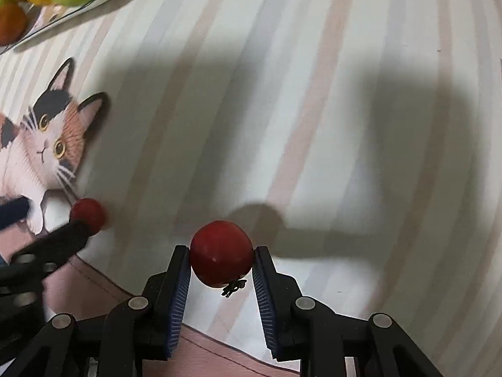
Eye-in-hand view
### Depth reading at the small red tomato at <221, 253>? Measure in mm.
112

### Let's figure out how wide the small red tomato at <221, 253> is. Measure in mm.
31

